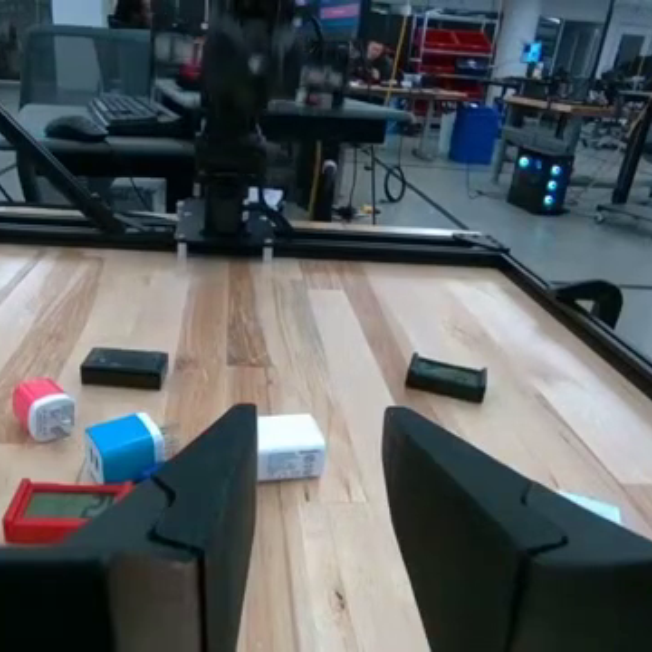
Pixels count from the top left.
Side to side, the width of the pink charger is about 0.037 metres.
